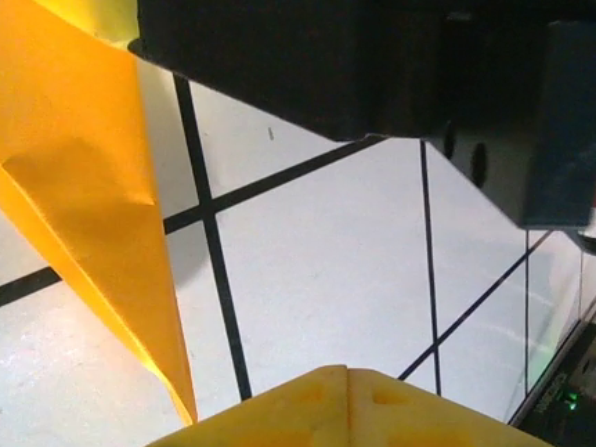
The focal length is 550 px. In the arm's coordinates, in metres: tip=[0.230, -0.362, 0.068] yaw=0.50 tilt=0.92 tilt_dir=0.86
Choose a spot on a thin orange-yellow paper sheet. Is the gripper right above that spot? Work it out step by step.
Thin orange-yellow paper sheet: pixel (29, 100)
Spot straight below the gripper: (165, 320)
Offset right in the picture ≈ -0.024 m
Offset up in the picture ≈ 0.050 m
Picture right, in the arm's axes = (cos(yaw), sin(yaw)) = (cos(0.50), sin(0.50)) = (0.878, 0.479)
Picture up, in the arm's axes = (-sin(yaw), cos(yaw)) = (-0.479, 0.878)
Move = offset right × picture right + offset up × picture up = -0.024 × (0.878, 0.479) + 0.050 × (-0.479, 0.878) = (-0.045, 0.032) m
New position = tip + move = (0.230, -0.362) + (-0.045, 0.032) = (0.185, -0.330) m
Length of the move = √((-0.045)² + 0.032²) = 0.055 m
Lined up (within 0.02 m)? 0.055 ≥ 0.02, so no
